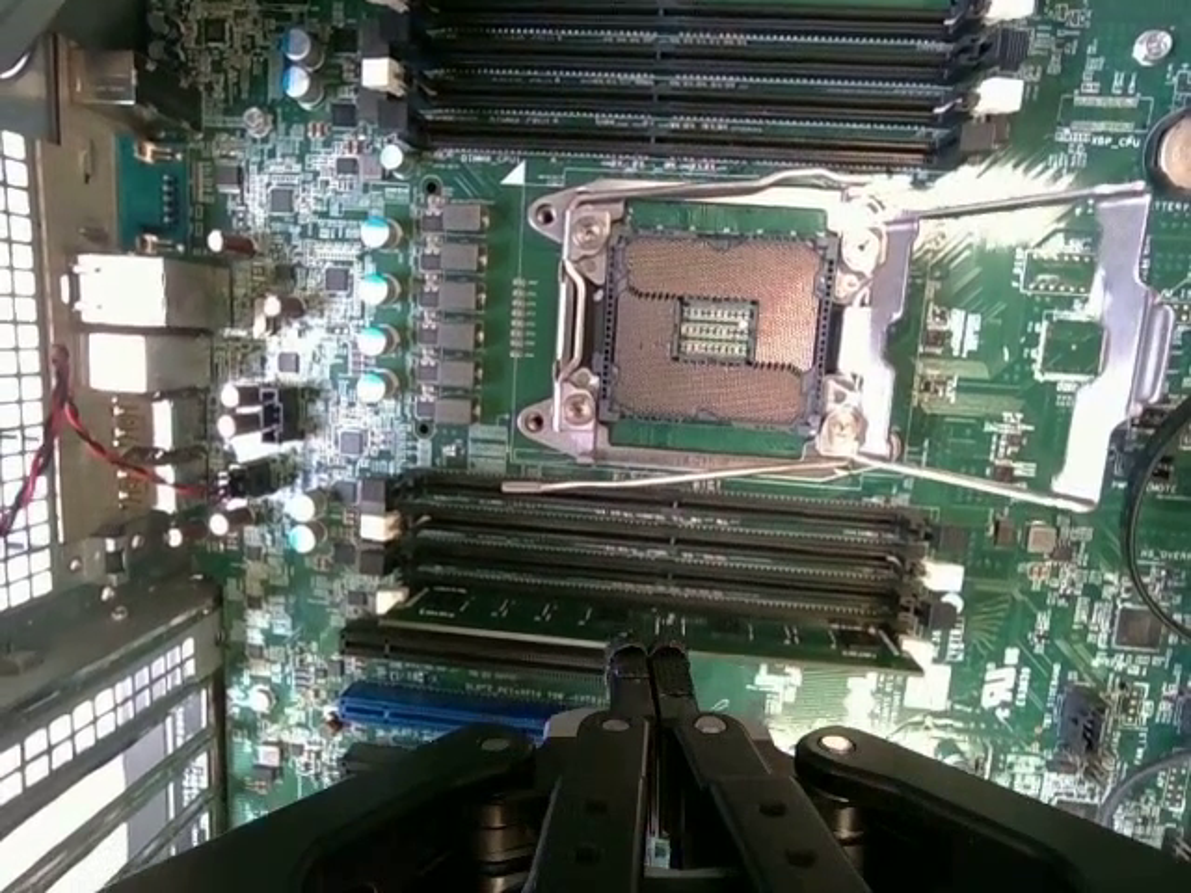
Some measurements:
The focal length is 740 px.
From the image, the width of the empty processor socket located at 717,333 is estimated at 5.7 centimetres.
In this image, the depth of the motherboard located at 1043,333 is roughly 18.7 centimetres.
The empty processor socket located at 717,333 lies at roughly 19.5 centimetres from the camera.
The distance between the lens and the ram located at 780,633 is 19.5 centimetres.
